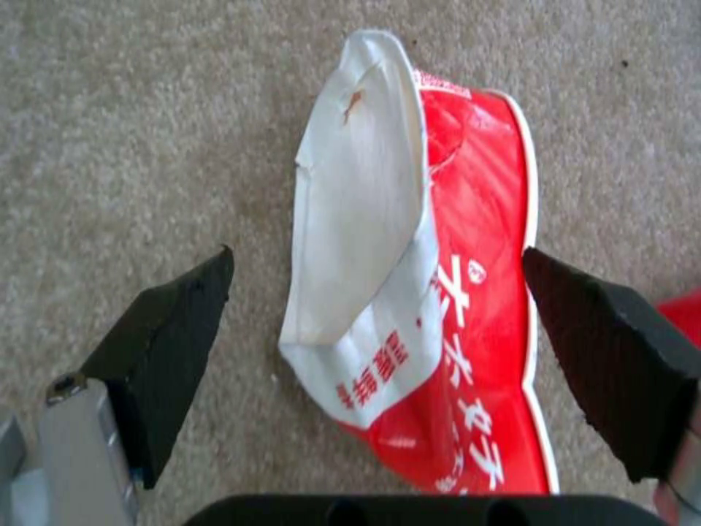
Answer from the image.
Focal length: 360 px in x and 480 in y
Which is at less depth: the surface at (x=453, y=385) or the surface at (x=681, y=125)?
[a] the surface at (x=681, y=125) [b] the surface at (x=453, y=385)
b
How far does the surface at (x=681, y=125) sit from the surface at (x=155, y=56)?
[a] 1 inch [b] 6 inches [c] 3 inches [d] 12 inches
d
Can you tell how far the surface at (x=368, y=71) is from the camera?
[a] 7 inches [b] 3 inches [c] 5 inches
c
Tell me the distance between the camera and the surface at (x=155, y=56).
[a] 6 inches [b] 4 inches
a
At what distance from the camera does the surface at (x=646, y=85) appear?
[a] 4 inches [b] 9 inches
b
